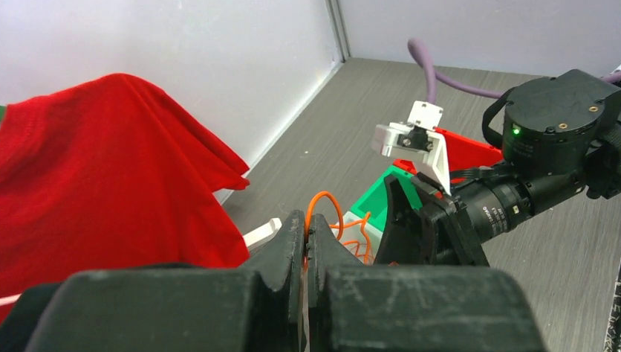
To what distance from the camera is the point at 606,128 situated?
0.23 meters

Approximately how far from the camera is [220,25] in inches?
26.34

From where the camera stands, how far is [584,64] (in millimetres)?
682

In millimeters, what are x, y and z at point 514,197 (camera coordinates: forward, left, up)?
(262, -168, -18)

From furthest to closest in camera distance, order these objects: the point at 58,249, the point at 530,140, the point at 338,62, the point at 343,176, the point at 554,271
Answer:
the point at 338,62 → the point at 343,176 → the point at 554,271 → the point at 58,249 → the point at 530,140

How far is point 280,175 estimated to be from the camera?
0.77m

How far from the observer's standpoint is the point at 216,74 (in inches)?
27.16

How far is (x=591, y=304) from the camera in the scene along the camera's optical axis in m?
0.43

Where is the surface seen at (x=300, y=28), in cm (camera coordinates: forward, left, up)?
(85.6, 2.7, 39.2)

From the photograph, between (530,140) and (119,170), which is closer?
(530,140)

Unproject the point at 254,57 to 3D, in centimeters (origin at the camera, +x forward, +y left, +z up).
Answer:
(76.0, 13.3, 27.9)

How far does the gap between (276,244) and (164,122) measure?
454 mm

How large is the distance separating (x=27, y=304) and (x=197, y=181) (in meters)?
0.33

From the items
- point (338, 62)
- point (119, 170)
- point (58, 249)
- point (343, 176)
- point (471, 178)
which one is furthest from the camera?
point (338, 62)

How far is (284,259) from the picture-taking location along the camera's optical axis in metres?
0.09

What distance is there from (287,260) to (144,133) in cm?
45.2

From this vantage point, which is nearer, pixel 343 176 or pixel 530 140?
pixel 530 140

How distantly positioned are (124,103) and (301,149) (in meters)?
0.44

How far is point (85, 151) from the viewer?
0.40 m

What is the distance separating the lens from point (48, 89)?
47.2 centimetres

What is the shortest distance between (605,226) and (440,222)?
0.45 metres

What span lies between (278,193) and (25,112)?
46.9 centimetres

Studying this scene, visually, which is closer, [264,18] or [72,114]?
[72,114]
